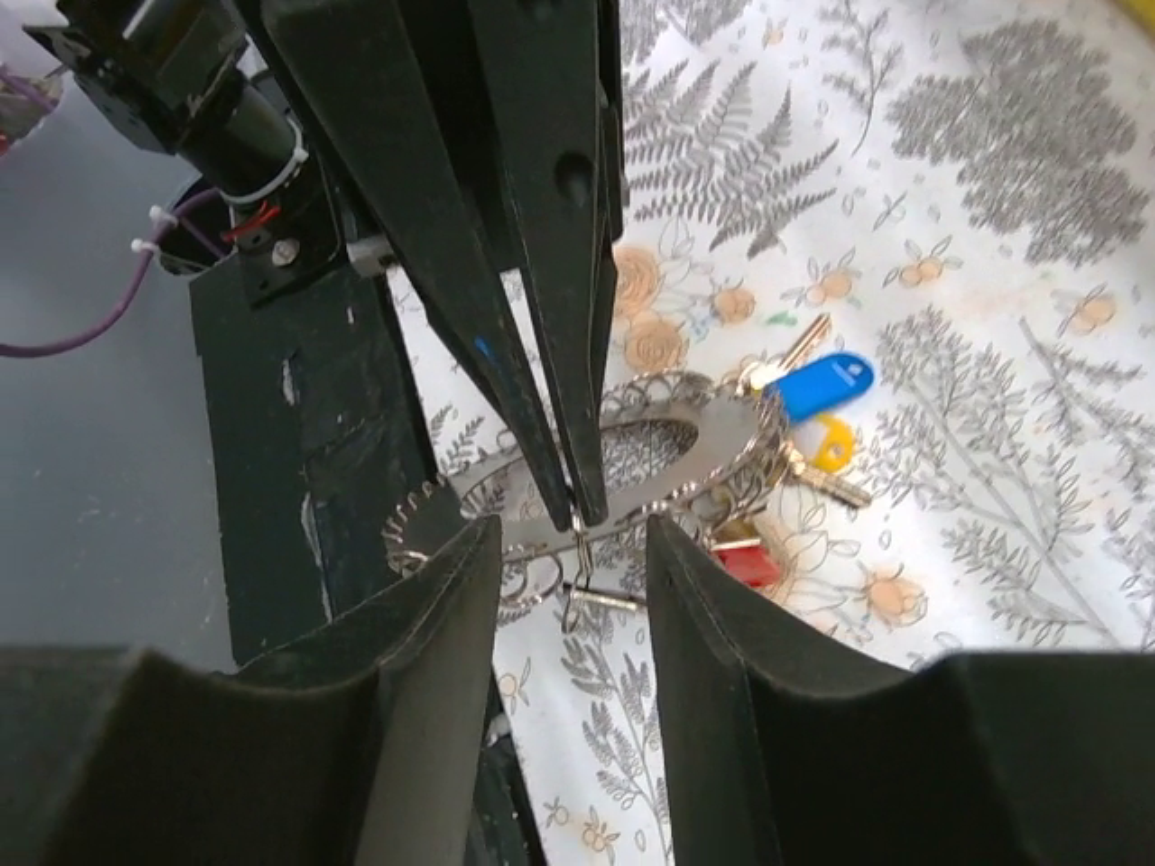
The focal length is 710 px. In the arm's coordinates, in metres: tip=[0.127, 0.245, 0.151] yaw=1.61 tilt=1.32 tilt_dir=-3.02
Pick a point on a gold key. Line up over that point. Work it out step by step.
Gold key: pixel (823, 482)
Going straight down, the gripper lands at: (697, 637)
Gap right in the image ≈ 0.053 m
Gap up in the image ≈ 0.054 m
Image right, in the arm's axes = (cos(yaw), sin(yaw)) = (cos(1.61), sin(1.61)) = (-0.039, 0.999)
Image up, in the arm's axes = (-sin(yaw), cos(yaw)) = (-0.999, -0.039)
Move = gap right × image right + gap up × image up = 0.053 × (-0.039, 0.999) + 0.054 × (-0.999, -0.039) = (-0.056, 0.051) m
New position = tip + move = (0.127, 0.245) + (-0.056, 0.051) = (0.071, 0.296) m
Distance to move = √((-0.056)² + 0.051²) = 0.076 m
Lined up to begin with (within 0.02 m)? 0.076 ≥ 0.02, so no
